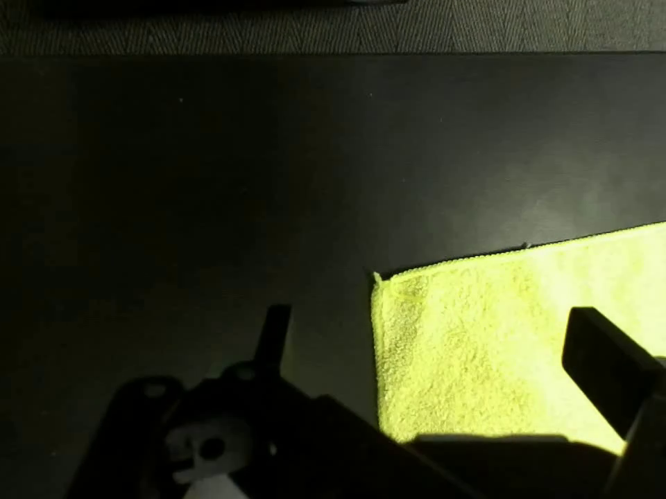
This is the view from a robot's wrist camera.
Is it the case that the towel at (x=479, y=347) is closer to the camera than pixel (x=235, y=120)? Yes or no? No
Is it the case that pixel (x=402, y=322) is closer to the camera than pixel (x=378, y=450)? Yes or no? No
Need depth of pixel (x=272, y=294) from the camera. That's 10.9 inches.
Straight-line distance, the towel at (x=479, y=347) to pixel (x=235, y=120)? Approximately 7.6 inches.
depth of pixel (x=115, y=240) Estimated at 10.2 inches.
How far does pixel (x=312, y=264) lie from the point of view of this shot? The camera is 11.0 inches from pixel (x=312, y=264).
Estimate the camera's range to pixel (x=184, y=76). It's about 9.9 inches away.
